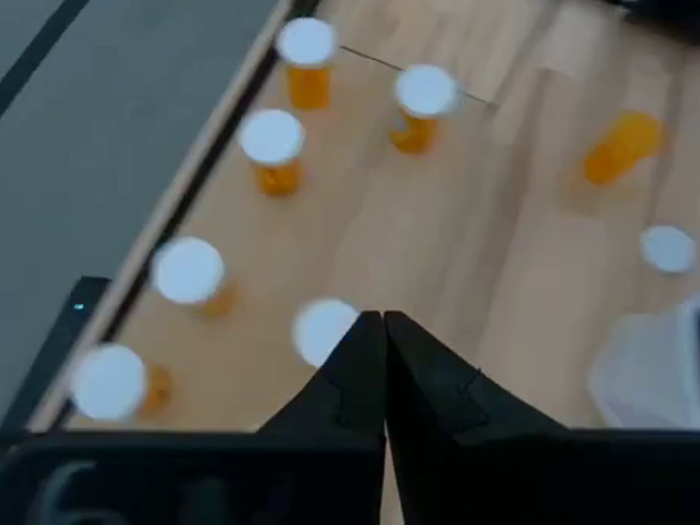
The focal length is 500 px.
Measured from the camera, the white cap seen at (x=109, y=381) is 30.1 centimeters away.
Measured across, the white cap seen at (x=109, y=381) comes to 4.5 centimeters.
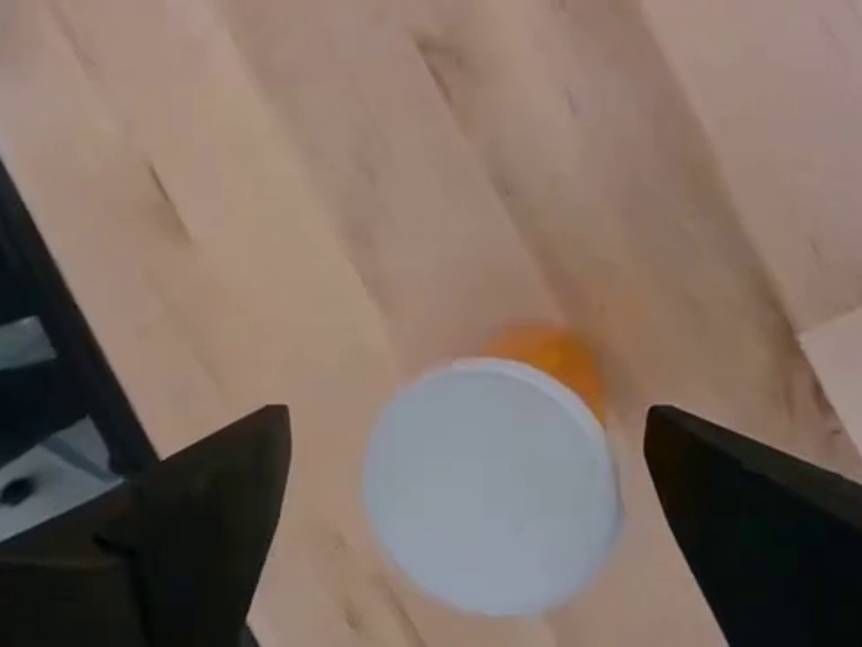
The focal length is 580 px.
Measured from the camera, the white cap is 9.7 centimeters away.
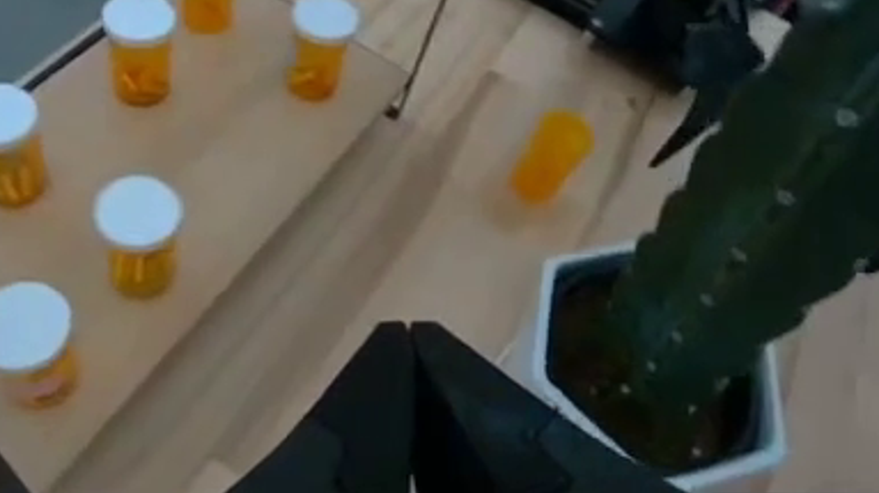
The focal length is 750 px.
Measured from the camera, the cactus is 22.9 centimeters away.
